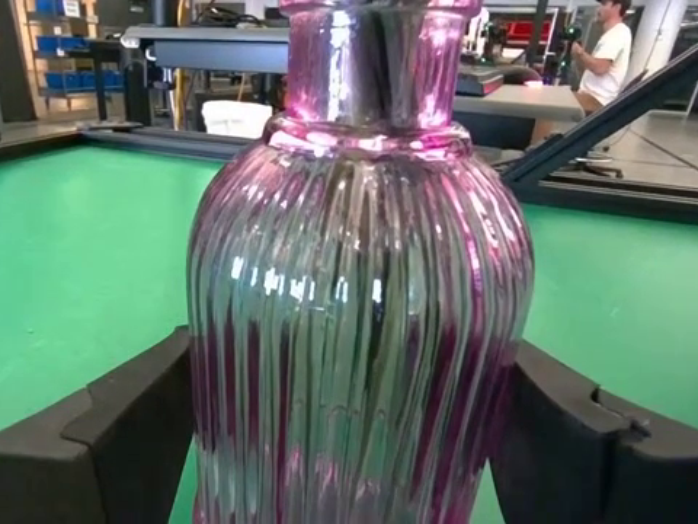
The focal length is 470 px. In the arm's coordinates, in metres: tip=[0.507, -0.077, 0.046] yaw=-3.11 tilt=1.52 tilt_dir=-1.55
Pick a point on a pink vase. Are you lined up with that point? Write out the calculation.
Pink vase: at (361, 262)
Going straight down, the gripper lands at: (303, 517)
Offset right in the picture ≈ -0.001 m
Offset up in the picture ≈ -0.028 m, after correcting for the viewing angle (in raw pixels, the point is above the landing spot)
Picture right, in the arm's axes = (cos(yaw), sin(yaw)) = (cos(-3.11), sin(-3.11)) = (-1.000, -0.032)
Picture up, in the arm's axes = (-sin(yaw), cos(yaw)) = (0.032, -1.000)
Move = offset right × picture right + offset up × picture up = -0.001 × (-1.000, -0.032) + (-0.028) × (0.032, -1.000) = (0.000, 0.028) m
Target = tip + move = (0.507, -0.077) + (0.000, 0.028) = (0.507, -0.049) m
Length of the move = √(0.000² + 0.028²) = 0.028 m
Lined up (within 0.02 m)? 0.028 ≥ 0.02, so no
